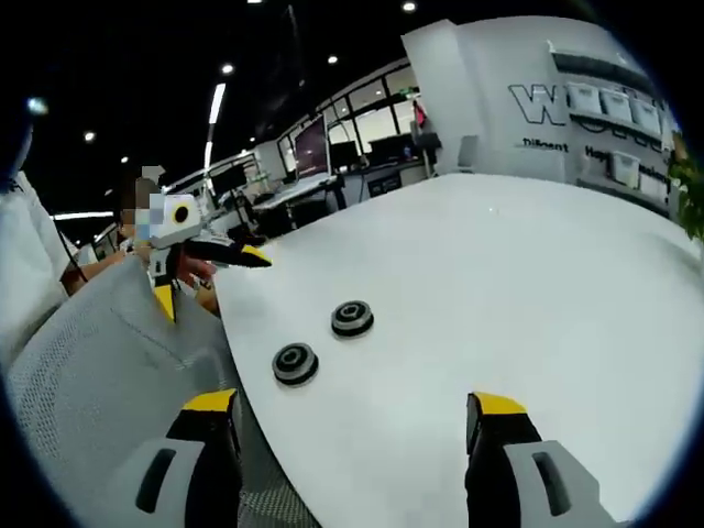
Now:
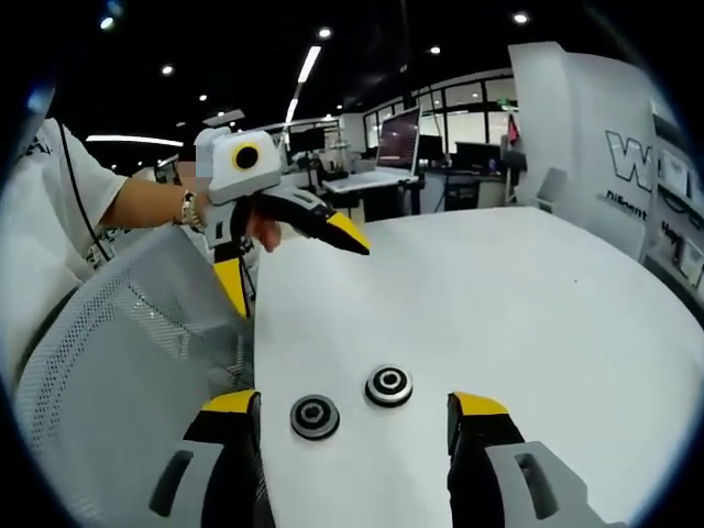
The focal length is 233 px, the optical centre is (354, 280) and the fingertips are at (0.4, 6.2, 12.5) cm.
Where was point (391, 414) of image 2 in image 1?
[358, 341]
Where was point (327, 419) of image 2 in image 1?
[305, 358]
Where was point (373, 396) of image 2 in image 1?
[338, 329]
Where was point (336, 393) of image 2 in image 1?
[307, 339]
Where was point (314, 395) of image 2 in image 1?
[290, 345]
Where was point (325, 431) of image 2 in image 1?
[305, 369]
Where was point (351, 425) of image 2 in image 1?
[327, 361]
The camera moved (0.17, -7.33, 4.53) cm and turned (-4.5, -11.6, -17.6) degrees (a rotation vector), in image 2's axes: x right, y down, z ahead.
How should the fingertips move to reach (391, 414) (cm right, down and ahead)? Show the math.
Same point in image 1: (358, 341)
Lens distortion: too large to triangulate
Estimated depth ~ 18.6 cm
Right of the camera ~ 3.3 cm
Down from the camera ~ 12.2 cm
Offset = (right, down, depth) - fingertips = (3.3, 12.2, 18.6) - (0.4, 6.2, 12.5) = (2.9, 6.0, 6.1) cm
Between the fingers? no
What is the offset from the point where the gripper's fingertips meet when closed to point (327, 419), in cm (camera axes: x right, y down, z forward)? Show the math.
Same point in image 1: (305, 358)
Lens distortion: too large to triangulate
Estimated depth ~ 16.9 cm
Right of the camera ~ -2.3 cm
Down from the camera ~ 11.6 cm
Offset = (right, down, depth) - fingertips = (-2.3, 11.6, 16.9) - (0.4, 6.2, 12.5) = (-2.7, 5.4, 4.4) cm
Between the fingers? no
